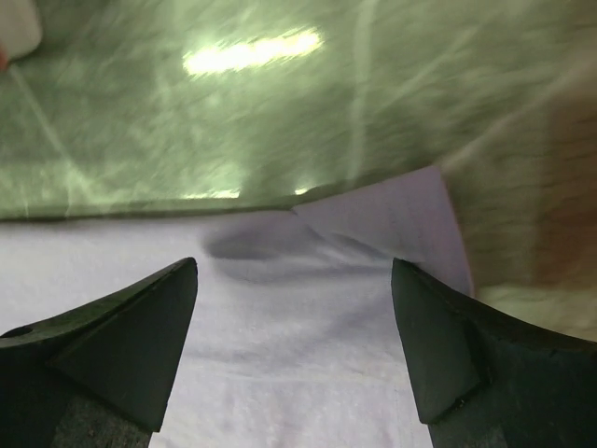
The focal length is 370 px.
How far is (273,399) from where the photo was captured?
8.26 inches

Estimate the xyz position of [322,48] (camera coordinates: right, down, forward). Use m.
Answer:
(0.005, -0.057, 0.120)

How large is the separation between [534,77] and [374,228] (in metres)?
0.07

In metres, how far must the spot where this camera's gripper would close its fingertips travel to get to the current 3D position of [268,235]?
0.02

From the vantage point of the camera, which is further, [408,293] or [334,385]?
[334,385]

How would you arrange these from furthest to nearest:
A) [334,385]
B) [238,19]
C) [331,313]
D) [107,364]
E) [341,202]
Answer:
[334,385], [331,313], [341,202], [238,19], [107,364]

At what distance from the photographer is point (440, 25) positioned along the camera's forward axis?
109mm

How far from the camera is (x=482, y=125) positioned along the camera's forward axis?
0.392 ft

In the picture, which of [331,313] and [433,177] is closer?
[433,177]

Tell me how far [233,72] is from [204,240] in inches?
2.93

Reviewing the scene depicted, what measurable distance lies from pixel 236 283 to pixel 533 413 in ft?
0.45

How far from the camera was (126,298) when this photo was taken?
0.325 feet

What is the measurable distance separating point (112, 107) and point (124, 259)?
0.08m

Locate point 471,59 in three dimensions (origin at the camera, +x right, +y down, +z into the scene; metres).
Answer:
(0.051, -0.050, 0.112)

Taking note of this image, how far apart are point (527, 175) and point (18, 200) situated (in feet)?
0.75

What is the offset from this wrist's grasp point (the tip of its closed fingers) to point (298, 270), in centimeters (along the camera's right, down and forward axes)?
(0.2, 0.3, 1.4)

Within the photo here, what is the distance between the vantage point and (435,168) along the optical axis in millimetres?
129

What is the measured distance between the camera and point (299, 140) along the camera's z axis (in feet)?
0.45

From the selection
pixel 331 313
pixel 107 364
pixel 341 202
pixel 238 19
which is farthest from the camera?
pixel 331 313

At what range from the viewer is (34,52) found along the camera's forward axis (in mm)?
144

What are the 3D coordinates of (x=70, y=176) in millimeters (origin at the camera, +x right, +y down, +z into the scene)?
(-109, -21, 169)

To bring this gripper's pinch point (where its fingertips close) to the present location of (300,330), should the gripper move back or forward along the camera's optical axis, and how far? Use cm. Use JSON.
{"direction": "forward", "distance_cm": 3.0}

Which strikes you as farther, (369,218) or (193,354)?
(193,354)

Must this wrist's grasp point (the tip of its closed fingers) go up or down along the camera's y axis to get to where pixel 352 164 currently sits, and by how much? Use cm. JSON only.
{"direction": "up", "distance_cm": 4.0}

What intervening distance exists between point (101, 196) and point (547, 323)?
202 mm

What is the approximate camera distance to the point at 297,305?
0.566 feet

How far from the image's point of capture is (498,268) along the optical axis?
0.14 meters
